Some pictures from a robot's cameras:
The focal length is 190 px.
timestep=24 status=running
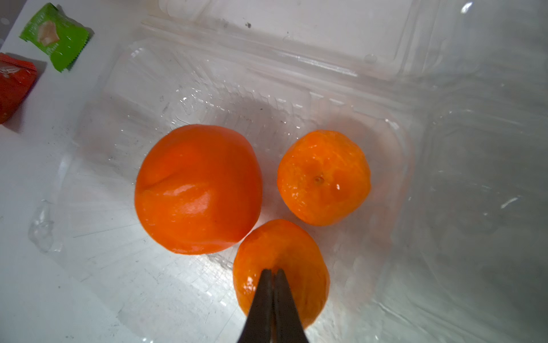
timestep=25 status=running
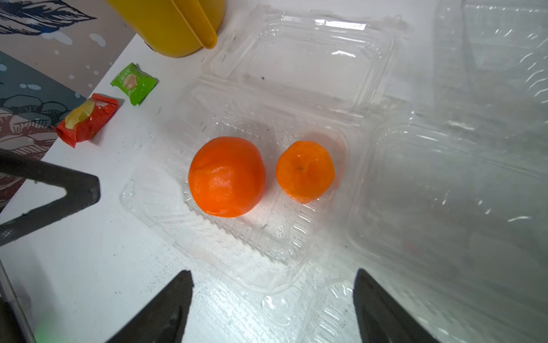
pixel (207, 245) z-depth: 23.0 centimetres
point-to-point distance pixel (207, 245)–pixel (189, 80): 24.4 centimetres
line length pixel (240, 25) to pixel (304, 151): 26.1 centimetres
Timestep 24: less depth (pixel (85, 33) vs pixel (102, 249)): pixel (102, 249)
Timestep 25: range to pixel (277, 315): 19.1 centimetres
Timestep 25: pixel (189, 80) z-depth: 31.5 centimetres
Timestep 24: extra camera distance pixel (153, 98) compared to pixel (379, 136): 4.8 centimetres
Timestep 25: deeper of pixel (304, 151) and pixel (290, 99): pixel (290, 99)
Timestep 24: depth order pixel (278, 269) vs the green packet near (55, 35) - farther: the green packet near (55, 35)
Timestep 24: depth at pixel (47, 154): 21.7 centimetres
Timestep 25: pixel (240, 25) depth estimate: 32.0 centimetres
